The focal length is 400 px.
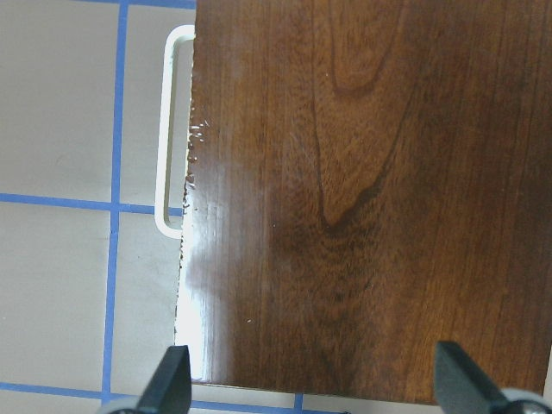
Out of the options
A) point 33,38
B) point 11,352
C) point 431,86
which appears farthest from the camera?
point 11,352

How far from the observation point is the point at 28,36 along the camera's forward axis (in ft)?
1.513

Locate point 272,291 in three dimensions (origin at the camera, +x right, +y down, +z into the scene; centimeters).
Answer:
(-0.7, 5.6, 26.7)

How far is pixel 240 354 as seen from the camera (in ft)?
0.890

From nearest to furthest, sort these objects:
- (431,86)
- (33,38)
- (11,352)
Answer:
1. (431,86)
2. (33,38)
3. (11,352)

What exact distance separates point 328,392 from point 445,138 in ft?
0.608

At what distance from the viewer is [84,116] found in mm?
473

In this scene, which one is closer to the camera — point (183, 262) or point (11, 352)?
point (183, 262)

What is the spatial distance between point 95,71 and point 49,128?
0.088 meters

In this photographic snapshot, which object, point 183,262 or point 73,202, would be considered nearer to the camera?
point 183,262

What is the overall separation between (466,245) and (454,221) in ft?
0.059

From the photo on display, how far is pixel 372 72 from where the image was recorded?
256mm

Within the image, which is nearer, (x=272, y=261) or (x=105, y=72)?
(x=272, y=261)

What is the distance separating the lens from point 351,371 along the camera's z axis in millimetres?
272

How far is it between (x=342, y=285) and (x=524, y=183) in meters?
0.135

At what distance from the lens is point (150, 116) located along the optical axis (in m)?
0.472

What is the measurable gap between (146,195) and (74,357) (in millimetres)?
230

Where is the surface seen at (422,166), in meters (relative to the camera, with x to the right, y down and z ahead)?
(0.090, -0.025, 0.260)

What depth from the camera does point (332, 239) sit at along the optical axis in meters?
0.263

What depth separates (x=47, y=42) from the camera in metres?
0.462

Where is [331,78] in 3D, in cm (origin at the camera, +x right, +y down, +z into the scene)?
(3.1, -8.1, 25.6)

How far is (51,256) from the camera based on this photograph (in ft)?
1.618

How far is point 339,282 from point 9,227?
434mm
